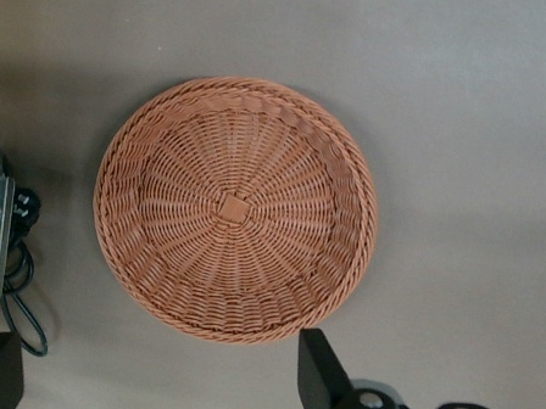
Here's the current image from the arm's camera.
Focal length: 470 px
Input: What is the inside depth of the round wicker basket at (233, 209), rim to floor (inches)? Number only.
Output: 1.8
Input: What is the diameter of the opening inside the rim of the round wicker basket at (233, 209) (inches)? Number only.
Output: 10.8
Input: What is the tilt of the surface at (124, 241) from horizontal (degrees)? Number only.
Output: 57
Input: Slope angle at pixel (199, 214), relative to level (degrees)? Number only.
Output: 2
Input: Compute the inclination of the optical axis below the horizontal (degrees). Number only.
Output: 71
